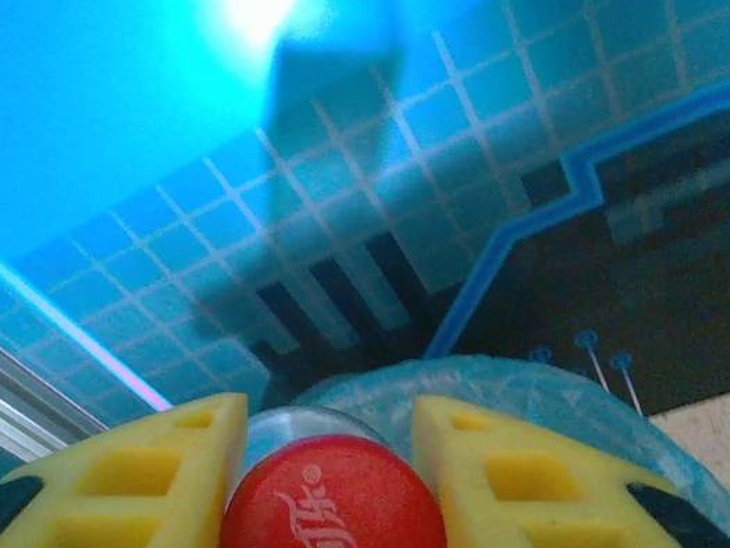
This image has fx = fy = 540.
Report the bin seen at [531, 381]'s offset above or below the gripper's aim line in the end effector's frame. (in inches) 3.8 inches down
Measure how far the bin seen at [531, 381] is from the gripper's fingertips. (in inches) 6.8 inches
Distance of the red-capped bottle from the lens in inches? 2.7 inches
